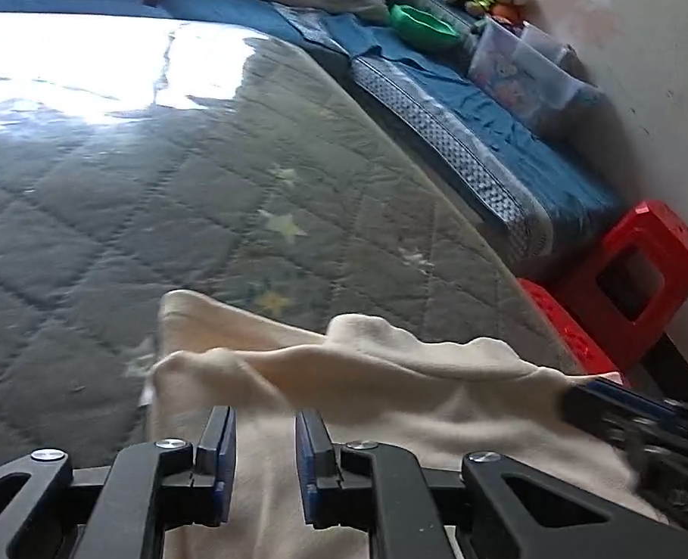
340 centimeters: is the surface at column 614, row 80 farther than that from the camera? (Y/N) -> N
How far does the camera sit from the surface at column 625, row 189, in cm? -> 179.2 centimeters
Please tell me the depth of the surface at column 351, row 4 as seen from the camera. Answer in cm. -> 190.0 centimeters
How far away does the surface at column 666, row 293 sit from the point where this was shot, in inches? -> 55.2 inches
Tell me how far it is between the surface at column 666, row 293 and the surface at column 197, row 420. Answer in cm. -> 155.3 centimeters
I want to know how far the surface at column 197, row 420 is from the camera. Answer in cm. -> 18.6 centimeters
